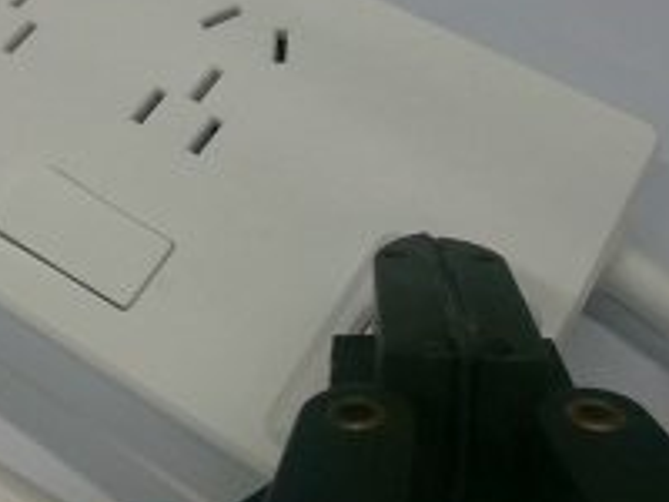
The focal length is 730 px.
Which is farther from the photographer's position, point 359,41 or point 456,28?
point 456,28

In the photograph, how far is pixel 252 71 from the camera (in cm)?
13.6

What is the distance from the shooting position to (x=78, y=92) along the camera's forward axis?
0.445ft

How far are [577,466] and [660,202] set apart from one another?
3.92 inches

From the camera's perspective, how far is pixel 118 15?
0.469 ft

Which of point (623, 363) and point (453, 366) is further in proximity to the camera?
point (623, 363)

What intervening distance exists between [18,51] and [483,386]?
112 mm

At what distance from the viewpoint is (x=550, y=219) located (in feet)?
0.394

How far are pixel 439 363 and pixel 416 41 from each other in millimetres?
79

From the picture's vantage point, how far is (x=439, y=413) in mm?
77

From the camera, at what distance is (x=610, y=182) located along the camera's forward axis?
0.123 m

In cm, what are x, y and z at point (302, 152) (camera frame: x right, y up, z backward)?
(-0.5, 1.7, -12.8)

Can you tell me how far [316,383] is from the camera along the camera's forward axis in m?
0.110

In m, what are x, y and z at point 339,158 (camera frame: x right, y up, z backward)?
(0.001, 0.016, -0.127)

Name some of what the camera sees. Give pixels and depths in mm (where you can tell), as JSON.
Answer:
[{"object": "strip", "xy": [81, 75], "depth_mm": 137}, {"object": "rounded switch", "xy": [322, 359]}]

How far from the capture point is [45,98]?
0.445ft
